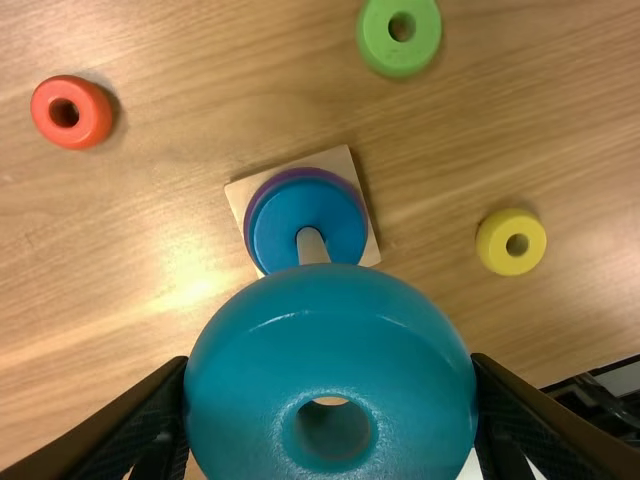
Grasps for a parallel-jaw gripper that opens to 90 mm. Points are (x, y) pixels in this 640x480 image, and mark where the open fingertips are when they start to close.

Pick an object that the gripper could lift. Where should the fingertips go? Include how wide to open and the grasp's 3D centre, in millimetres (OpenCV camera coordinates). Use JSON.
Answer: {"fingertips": [[482, 280], [528, 196]], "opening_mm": 70, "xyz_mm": [135, 1, 290]}

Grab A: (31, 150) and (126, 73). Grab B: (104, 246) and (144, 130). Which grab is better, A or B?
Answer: A

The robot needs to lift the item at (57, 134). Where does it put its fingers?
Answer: [[78, 58], [81, 166]]

